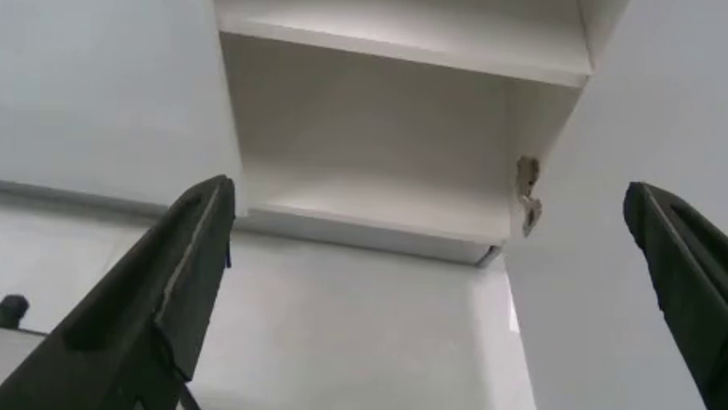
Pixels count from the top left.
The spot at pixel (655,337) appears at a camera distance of 37 cm.
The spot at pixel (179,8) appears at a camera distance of 50 cm.
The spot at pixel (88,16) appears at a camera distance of 52 cm.
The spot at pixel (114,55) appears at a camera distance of 56 cm.
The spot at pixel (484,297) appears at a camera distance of 76 cm.
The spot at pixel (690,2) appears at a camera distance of 36 cm.
